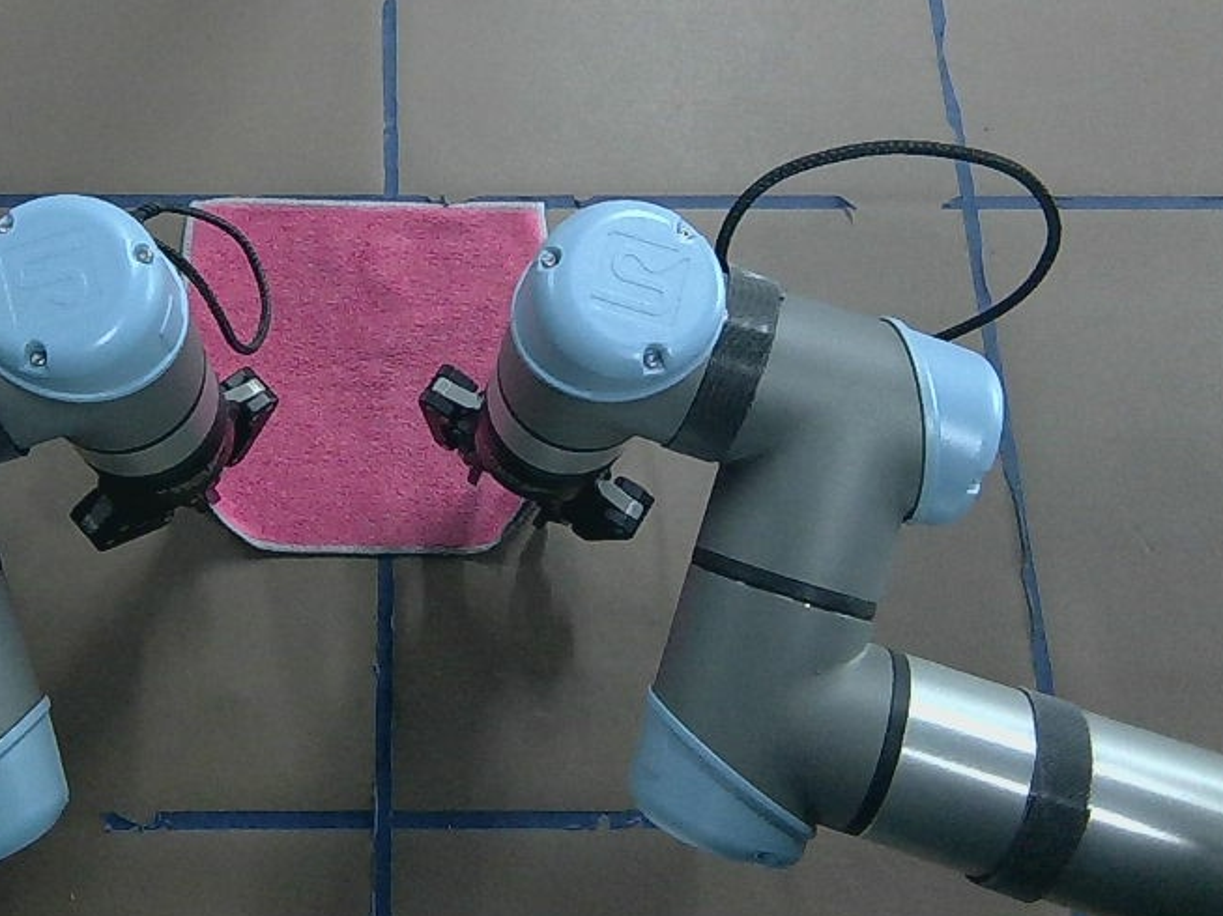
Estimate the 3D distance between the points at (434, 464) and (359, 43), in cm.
31.9
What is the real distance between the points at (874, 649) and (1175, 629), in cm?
39.7
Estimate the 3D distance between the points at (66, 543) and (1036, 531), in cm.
60.6
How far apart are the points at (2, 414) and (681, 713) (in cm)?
28.7
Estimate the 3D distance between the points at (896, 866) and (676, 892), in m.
0.129
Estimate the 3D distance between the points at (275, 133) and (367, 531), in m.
0.294
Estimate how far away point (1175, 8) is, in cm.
96.0
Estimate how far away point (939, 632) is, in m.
0.795
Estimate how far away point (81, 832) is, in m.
0.755
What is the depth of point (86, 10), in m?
0.945
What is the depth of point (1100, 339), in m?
0.862
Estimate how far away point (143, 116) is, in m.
0.925
